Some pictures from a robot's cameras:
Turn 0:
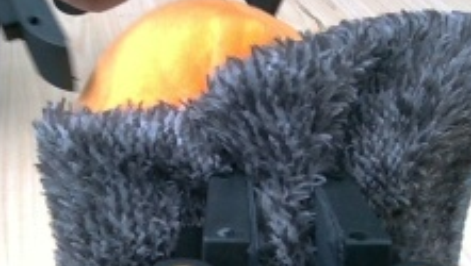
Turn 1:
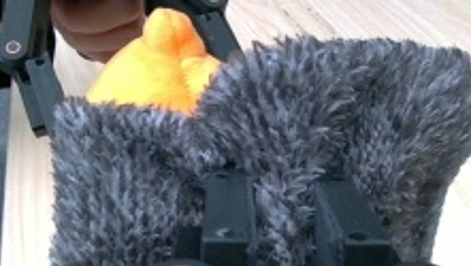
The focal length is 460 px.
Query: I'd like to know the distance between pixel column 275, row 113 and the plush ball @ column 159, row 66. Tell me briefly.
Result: About 67 mm, straight-line.
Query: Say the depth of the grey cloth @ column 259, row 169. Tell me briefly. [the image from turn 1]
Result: Around 96 mm.
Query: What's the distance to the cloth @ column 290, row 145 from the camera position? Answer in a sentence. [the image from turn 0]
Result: The depth is 95 mm.
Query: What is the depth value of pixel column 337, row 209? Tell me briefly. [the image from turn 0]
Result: 84 mm, roughly.
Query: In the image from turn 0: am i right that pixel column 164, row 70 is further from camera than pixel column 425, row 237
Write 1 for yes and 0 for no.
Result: 1
